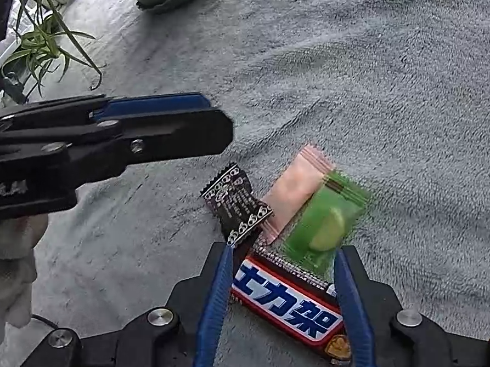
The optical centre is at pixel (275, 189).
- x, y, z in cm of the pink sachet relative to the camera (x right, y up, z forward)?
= (0.8, -1.2, 15.9)
